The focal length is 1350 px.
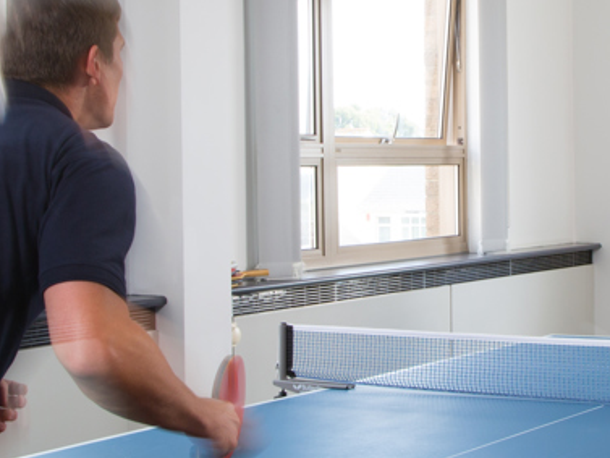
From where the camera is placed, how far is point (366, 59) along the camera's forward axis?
595 cm

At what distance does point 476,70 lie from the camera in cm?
647

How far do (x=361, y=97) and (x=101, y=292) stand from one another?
4.27 m

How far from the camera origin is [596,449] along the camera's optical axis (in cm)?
257

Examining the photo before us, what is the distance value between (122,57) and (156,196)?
2.27m

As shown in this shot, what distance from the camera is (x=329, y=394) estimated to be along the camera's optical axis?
328 cm

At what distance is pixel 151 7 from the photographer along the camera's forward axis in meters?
4.24

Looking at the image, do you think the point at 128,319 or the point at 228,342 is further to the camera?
the point at 228,342

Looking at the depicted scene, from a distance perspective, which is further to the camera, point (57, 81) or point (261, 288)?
point (261, 288)

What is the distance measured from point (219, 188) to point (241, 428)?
2389 mm

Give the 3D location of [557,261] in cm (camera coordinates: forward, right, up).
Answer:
(691, 130, -16)

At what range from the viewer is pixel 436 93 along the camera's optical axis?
6.47m

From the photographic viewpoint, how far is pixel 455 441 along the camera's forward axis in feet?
8.76

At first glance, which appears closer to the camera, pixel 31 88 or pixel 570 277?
pixel 31 88

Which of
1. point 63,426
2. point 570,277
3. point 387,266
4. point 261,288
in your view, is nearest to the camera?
point 63,426

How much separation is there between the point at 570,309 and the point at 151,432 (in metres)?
4.59

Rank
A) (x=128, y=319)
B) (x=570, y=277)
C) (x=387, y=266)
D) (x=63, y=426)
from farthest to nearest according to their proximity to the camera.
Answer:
1. (x=570, y=277)
2. (x=387, y=266)
3. (x=63, y=426)
4. (x=128, y=319)

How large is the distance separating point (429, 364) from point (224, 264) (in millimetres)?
1099

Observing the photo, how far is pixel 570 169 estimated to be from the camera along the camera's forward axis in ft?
23.8

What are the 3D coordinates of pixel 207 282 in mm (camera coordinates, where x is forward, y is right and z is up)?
(4318, -310, -169)

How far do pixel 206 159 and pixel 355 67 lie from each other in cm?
172

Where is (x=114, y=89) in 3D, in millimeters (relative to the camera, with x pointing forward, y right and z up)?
(1986, -282, 206)

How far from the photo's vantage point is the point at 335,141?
5.68 metres
